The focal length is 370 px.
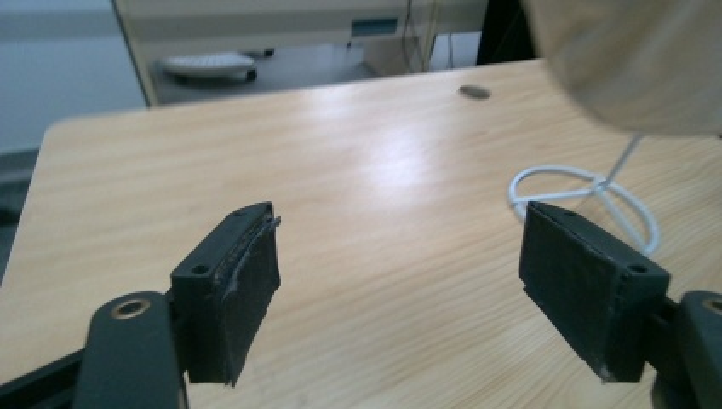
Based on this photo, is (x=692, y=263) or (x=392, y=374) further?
(x=692, y=263)

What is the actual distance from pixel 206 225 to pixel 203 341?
0.835ft

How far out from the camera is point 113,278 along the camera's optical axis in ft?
0.85

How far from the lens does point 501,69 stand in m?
0.65

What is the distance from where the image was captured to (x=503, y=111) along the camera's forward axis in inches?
20.26

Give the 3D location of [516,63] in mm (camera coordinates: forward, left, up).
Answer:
(673, -284, 258)

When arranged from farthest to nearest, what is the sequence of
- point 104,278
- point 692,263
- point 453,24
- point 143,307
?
point 453,24, point 692,263, point 104,278, point 143,307

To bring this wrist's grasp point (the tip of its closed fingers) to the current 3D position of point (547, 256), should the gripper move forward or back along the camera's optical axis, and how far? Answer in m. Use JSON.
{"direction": "back", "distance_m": 0.025}

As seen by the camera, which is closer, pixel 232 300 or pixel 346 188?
pixel 232 300

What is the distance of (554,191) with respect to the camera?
1.260 feet

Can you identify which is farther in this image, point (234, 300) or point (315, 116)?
point (315, 116)

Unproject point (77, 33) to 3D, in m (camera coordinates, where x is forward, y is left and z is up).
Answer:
(1.048, 0.811, 0.490)

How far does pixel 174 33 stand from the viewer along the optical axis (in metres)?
1.20

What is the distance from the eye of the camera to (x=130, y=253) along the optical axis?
27.7 centimetres

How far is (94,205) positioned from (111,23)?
3.456 feet

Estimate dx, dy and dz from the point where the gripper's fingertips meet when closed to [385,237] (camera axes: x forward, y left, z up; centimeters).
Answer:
(19.7, -1.1, -2.0)

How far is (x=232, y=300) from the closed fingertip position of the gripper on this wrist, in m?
0.06

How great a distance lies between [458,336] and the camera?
248 millimetres

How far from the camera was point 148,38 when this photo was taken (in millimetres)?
1167

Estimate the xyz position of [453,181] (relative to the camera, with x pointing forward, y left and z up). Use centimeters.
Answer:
(37.8, -9.5, 2.4)

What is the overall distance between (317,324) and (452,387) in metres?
0.09

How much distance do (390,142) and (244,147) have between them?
0.533 feet

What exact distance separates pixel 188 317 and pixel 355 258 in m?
0.23

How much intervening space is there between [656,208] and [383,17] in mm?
1314

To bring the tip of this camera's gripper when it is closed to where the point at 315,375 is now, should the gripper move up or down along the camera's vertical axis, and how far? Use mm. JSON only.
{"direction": "down", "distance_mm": 95}

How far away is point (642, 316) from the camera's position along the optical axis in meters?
0.07

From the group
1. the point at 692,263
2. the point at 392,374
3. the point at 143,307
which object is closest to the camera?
the point at 143,307
